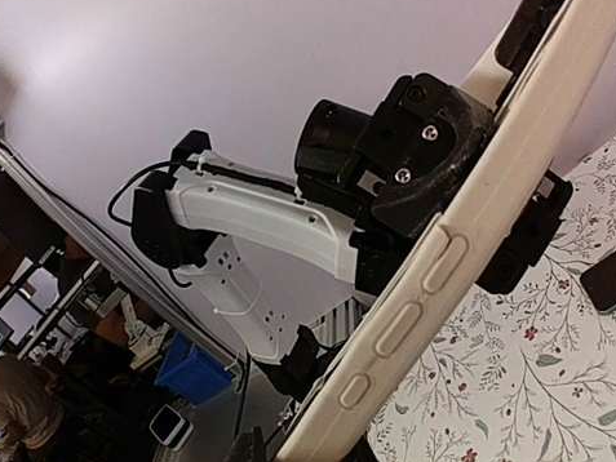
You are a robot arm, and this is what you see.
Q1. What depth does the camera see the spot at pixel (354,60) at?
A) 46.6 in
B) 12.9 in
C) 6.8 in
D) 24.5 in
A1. D

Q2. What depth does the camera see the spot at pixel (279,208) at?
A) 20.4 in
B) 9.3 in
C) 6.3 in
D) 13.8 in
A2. D

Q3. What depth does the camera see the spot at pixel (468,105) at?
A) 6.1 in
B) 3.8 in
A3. A

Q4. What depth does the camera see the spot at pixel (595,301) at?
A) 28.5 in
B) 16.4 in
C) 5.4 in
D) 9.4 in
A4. B

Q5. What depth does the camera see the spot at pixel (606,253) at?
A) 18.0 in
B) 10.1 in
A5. A

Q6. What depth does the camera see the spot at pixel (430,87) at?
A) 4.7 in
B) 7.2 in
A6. B

